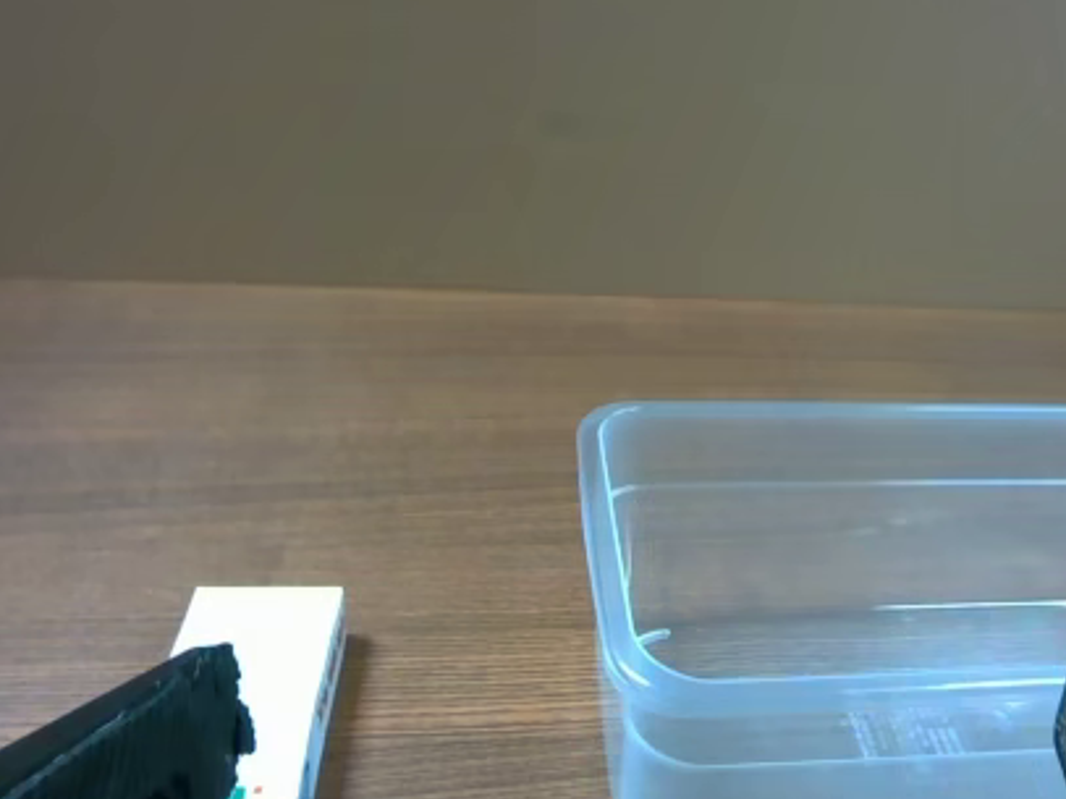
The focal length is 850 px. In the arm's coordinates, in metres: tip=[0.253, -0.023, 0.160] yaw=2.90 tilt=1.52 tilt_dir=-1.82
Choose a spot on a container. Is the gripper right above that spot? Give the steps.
Container: pixel (868, 559)
Spot straight below the gripper: below the image
Offset right in the image ≈ 0.101 m
Offset up in the image ≈ 0.202 m
Image right, in the arm's axes = (cos(yaw), sin(yaw)) = (cos(2.90), sin(2.90)) = (-0.971, 0.239)
Image up, in the arm's axes = (-sin(yaw), cos(yaw)) = (-0.239, -0.971)
Move = offset right * image right + offset up * image up = 0.101 * (-0.971, 0.239) + 0.202 * (-0.239, -0.971) = (-0.146, -0.172) m
Target = tip + move = (0.253, -0.023) + (-0.146, -0.172) = (0.107, -0.195) m
Length of the move = sqrt((-0.146)^2 + (-0.172)^2) = 0.226 m
Lined up (within 0.02 m)? 0.226 >= 0.02, so no
